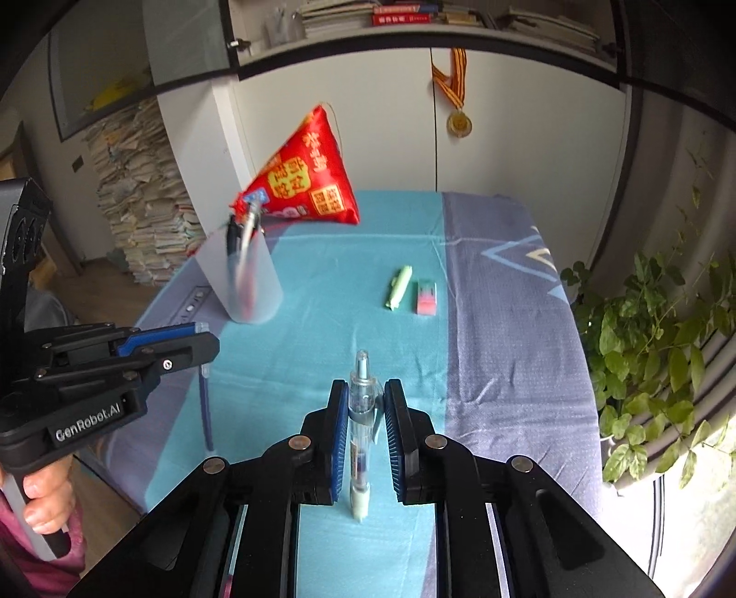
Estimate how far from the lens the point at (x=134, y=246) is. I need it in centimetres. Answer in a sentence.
The distance from the camera to the point at (x=134, y=246) is 114 cm.
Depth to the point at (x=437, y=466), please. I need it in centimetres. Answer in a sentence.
The camera's distance to the point at (x=437, y=466) comes out to 7 cm.
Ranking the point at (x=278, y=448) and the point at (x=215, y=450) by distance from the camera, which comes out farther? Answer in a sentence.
Checking the point at (x=278, y=448) against the point at (x=215, y=450), the farther from the camera turns out to be the point at (x=215, y=450).
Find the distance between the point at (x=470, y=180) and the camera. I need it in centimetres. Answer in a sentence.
Looking through the camera, the point at (x=470, y=180) is about 63 cm away.
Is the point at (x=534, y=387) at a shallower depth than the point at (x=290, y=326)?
yes
